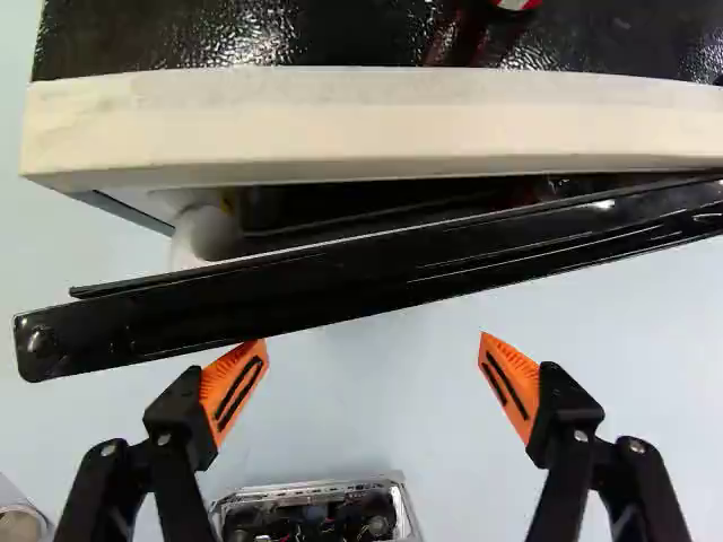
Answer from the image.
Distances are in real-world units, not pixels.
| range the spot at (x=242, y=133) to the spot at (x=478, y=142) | 4.6 in |
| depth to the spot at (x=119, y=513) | 3.6 in |
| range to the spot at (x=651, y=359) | 39.8 in |
